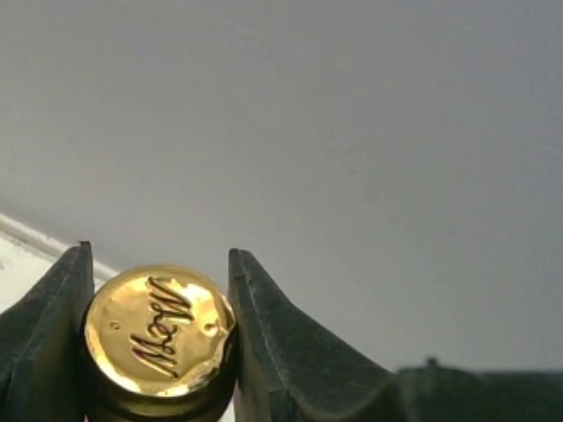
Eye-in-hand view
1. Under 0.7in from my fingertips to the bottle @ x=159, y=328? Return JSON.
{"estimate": false}
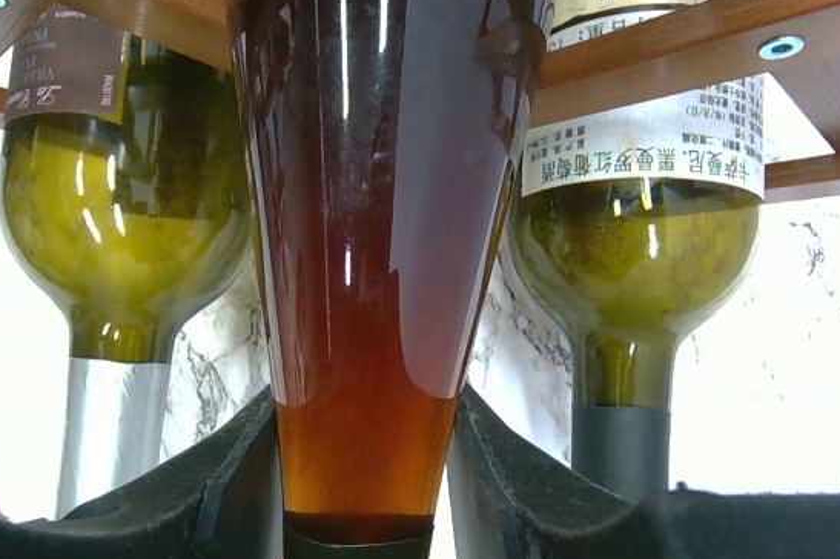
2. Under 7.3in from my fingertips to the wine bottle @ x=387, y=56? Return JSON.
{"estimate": true}
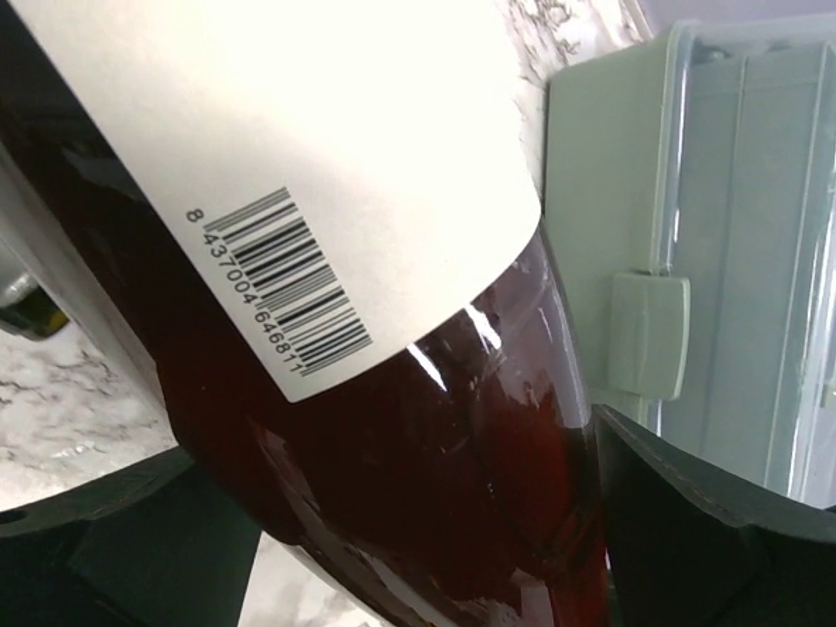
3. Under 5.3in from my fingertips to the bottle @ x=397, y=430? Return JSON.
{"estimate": true}
